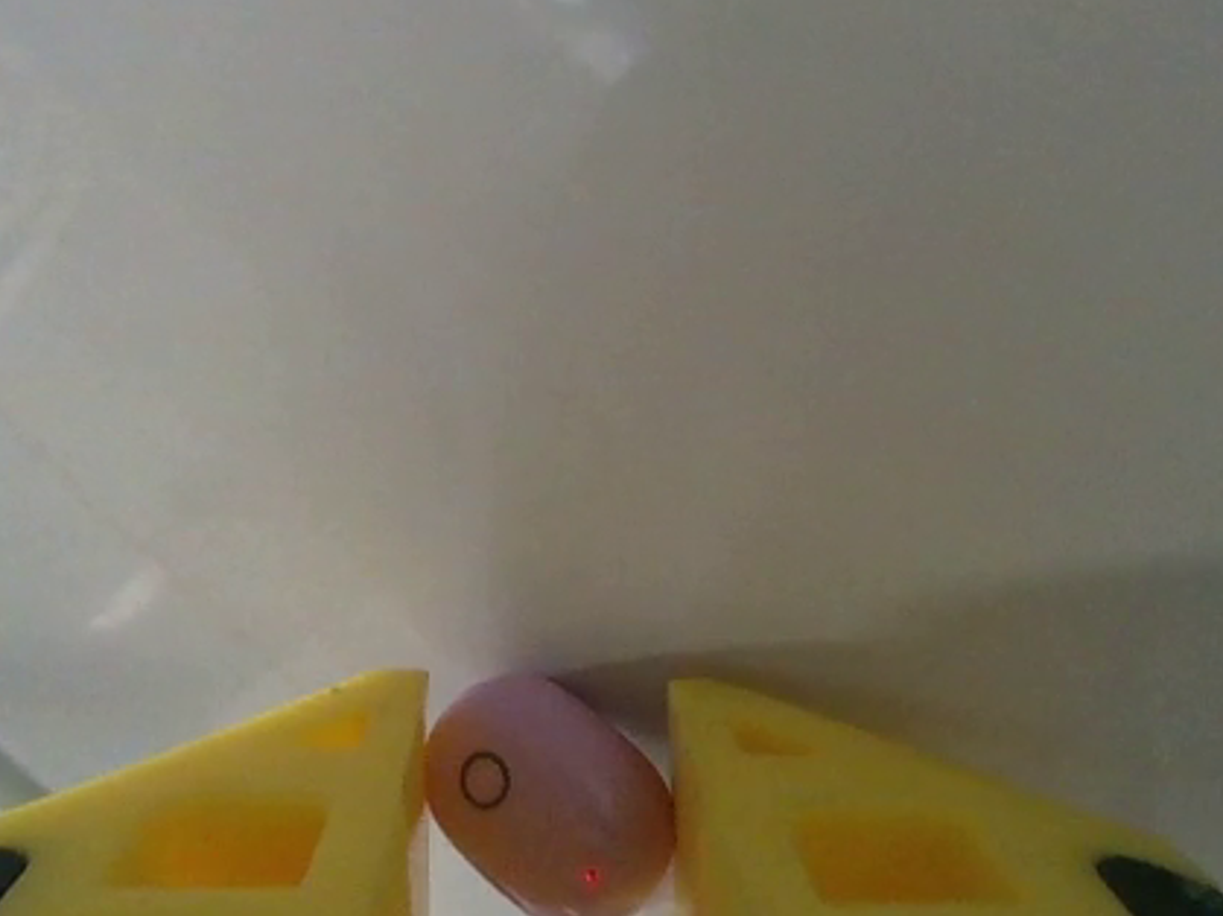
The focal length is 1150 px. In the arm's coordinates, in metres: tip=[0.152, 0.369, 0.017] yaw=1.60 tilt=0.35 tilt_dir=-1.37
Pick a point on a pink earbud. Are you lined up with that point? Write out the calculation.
Pink earbud: at (550, 800)
Where the gripper would land: (556, 730)
Gap right in the image ≈ 0.003 m
Gap up in the image ≈ 0.003 m
Image right, in the arm's axes = (cos(yaw), sin(yaw)) = (cos(1.60), sin(1.60)) = (-0.029, 1.000)
Image up, in the arm's axes = (-sin(yaw), cos(yaw)) = (-1.000, -0.029)
Move = gap right × image right + gap up × image up = 0.003 × (-0.029, 1.000) + 0.003 × (-1.000, -0.029) = (-0.003, 0.003) m
New position = tip + move = (0.152, 0.369) + (-0.003, 0.003) = (0.149, 0.372) m
Length of the move = √((-0.003)² + 0.003²) = 0.004 m
Lined up (within 0.02 m)? 0.004 < 0.02, so yes
